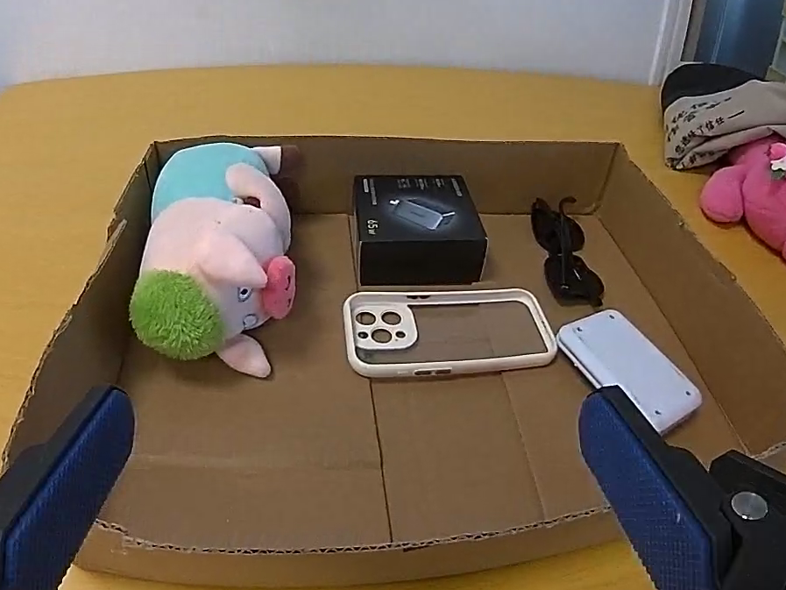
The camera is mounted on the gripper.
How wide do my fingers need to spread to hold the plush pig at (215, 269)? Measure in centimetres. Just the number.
9.7
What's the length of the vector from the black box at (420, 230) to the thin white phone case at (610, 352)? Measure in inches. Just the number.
6.7
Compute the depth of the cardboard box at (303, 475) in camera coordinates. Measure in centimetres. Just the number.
28.3
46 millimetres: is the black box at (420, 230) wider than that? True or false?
True
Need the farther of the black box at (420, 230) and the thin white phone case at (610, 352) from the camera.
black box
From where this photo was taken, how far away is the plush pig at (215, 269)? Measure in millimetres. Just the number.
305
